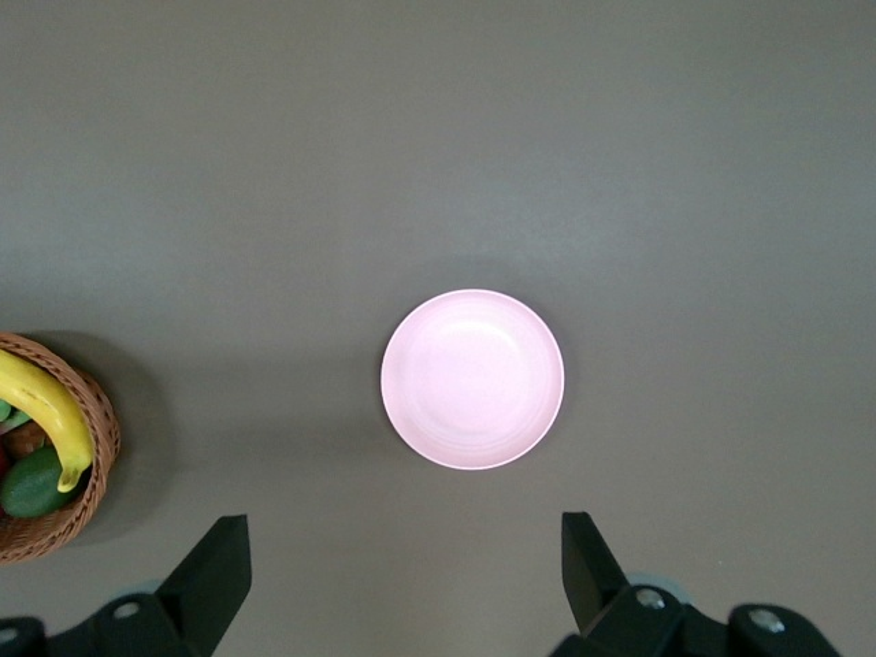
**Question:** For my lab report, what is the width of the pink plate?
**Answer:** 19 cm.

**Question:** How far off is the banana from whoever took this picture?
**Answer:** 52 cm.

